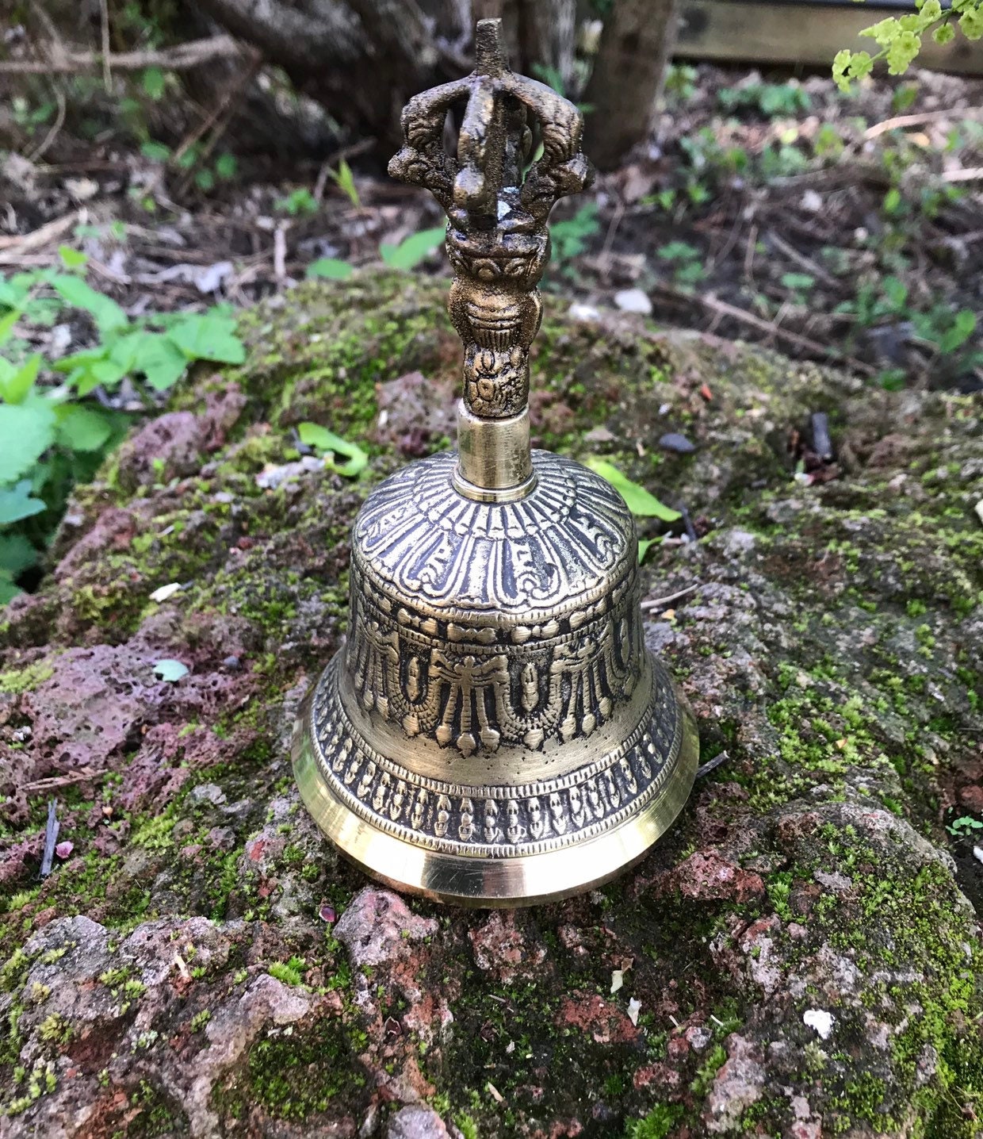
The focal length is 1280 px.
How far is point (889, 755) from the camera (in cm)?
29.5
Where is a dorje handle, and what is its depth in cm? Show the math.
Pixel: (495, 242)
Edges: (491, 20), (495, 498)
Span in pixels = √((495 - 491)² + (498 - 20)²) = 478 px
Physical span ≈ 8.5 cm
Depth = focal length · physical span / span in pixels = 1280 · 8.5 / 478 = 22.8 cm
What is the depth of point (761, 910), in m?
0.265
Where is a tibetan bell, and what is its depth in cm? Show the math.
Pixel: (491, 580)
Edges: (491, 20), (491, 901)
Span in pixels = 901 - 20 = 881 px
Physical span ≈ 17.8 cm
Depth = focal length · physical span / span in pixels = 1280 · 17.8 / 881 = 25.9 cm
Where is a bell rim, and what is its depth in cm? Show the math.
Pixel: (496, 872)
Edges: (329, 837), (671, 827)
Span in pixels = √((671 - 329)² + (837 - 827)²) = 342 px
Physical span ≈ 7.0 cm
Depth = focal length · physical span / span in pixels = 1280 · 7.0 / 342 = 26.2 cm
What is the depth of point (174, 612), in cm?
33.8
